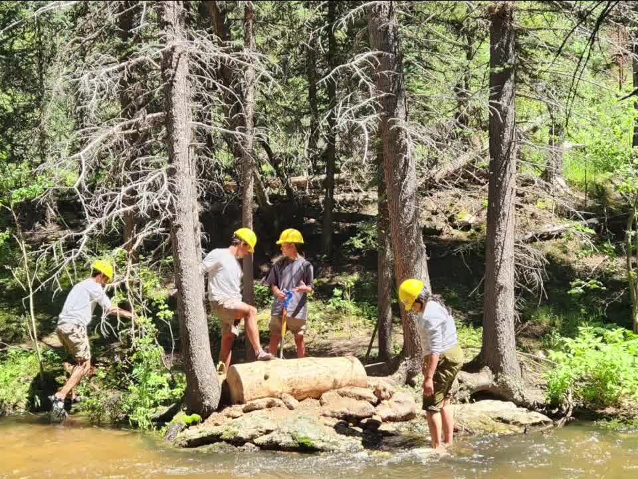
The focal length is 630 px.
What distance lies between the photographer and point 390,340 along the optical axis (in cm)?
1161

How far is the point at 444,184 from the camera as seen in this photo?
550 inches

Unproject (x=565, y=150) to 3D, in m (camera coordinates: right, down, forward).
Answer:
(3.88, -1.40, 10.03)

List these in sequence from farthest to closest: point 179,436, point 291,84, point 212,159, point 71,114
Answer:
point 291,84
point 71,114
point 212,159
point 179,436

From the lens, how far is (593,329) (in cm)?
1085

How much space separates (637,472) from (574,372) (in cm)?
254

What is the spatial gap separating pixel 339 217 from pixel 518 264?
315 inches

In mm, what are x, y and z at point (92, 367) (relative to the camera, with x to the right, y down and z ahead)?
(-4169, 2357, 11411)

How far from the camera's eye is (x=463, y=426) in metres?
8.79

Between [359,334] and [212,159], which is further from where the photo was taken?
[359,334]

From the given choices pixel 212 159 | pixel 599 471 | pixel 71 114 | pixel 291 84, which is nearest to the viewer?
pixel 599 471

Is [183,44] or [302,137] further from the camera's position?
[302,137]

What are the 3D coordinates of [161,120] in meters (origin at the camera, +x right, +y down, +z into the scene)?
(-2.45, -1.86, 9.70)

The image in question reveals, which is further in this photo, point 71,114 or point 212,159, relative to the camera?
point 71,114

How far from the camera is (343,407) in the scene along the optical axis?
8.48m

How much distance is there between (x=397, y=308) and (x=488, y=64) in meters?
6.96

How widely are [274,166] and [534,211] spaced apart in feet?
22.0

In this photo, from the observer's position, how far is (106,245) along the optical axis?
1357 centimetres

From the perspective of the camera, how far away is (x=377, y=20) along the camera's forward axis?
384 inches

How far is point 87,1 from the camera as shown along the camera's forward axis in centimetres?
1084

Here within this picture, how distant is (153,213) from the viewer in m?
15.3

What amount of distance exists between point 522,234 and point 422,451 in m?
4.77

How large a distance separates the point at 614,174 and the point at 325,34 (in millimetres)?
7194
